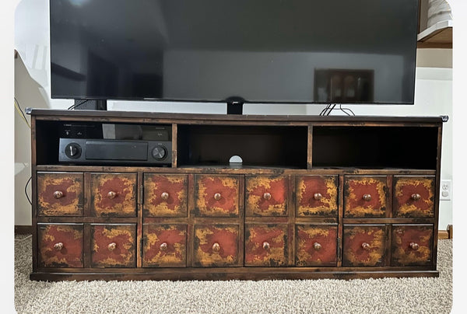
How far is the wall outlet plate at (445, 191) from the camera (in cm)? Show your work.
Edge pixels: (446, 179), (445, 200)
Physical span ≈ 11.9 cm
Apparent span = √((446 - 445)² + (200 - 179)²) = 21 px
Focal length ≈ 300 px
Distance = focal length × physical span / apparent span = 300 × 11.9 / 21 = 170.0 cm
